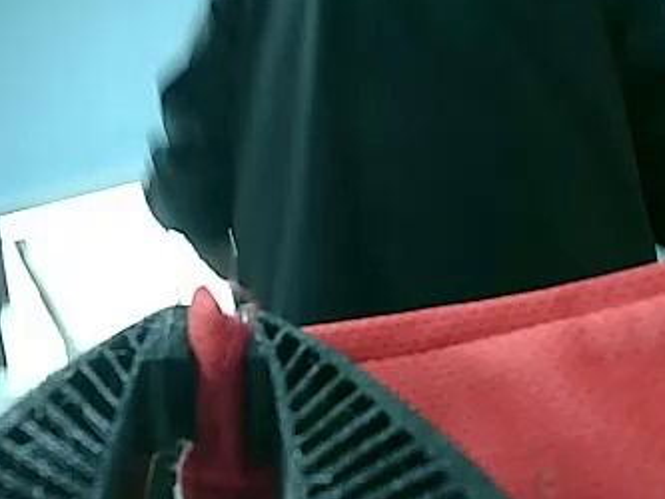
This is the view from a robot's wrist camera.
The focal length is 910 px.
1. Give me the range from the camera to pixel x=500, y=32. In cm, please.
~80.1 centimeters
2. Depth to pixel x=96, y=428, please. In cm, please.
~10.1 centimeters
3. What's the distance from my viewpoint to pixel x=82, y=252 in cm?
~208.1 centimeters
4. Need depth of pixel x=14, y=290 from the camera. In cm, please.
~215.5 centimeters
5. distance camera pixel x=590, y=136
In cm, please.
~81.5 centimeters
